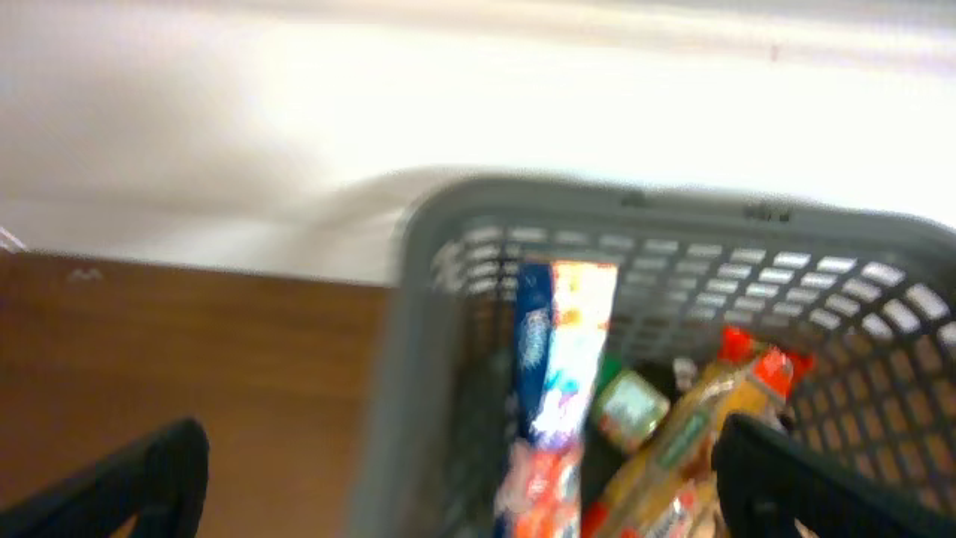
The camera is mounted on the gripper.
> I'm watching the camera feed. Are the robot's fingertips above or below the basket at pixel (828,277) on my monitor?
below
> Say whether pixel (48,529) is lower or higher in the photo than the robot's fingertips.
lower
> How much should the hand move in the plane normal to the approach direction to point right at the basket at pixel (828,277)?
right 29.7 centimetres, down 11.3 centimetres
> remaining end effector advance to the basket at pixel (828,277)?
29.5 centimetres
